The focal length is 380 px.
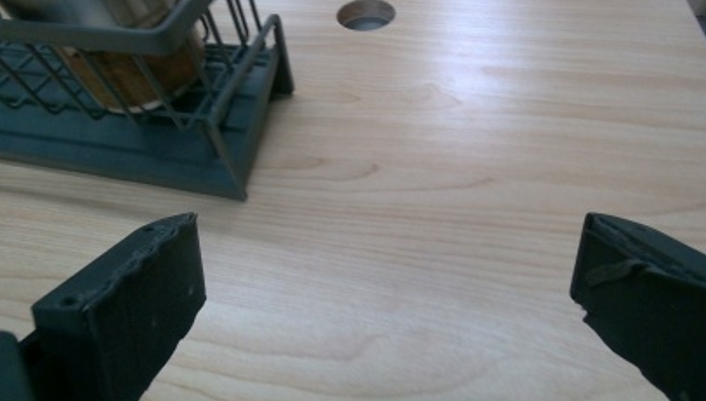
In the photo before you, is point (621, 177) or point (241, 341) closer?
point (241, 341)

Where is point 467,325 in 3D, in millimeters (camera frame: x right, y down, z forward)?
(52, 57, 170)

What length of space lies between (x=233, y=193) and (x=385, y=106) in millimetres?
114

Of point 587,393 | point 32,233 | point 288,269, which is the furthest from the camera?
point 32,233

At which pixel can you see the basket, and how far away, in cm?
(162, 131), 22.3 cm

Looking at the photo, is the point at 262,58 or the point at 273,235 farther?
the point at 262,58

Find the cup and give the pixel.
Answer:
[125,77]

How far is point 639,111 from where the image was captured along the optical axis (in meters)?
0.234

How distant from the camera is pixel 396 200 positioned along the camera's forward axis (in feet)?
0.690

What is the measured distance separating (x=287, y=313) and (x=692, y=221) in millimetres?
210

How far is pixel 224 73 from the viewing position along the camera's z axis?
0.186 m

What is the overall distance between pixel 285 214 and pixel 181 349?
8.3 cm

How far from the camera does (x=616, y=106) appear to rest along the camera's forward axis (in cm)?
23.8

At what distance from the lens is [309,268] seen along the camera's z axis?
19.1 cm

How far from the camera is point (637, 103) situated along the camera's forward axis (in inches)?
9.39

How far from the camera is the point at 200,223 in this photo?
211 mm

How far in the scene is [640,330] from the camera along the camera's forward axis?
68 millimetres

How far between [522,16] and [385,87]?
5.39 inches

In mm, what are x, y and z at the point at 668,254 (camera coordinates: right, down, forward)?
(56, 9, 66)
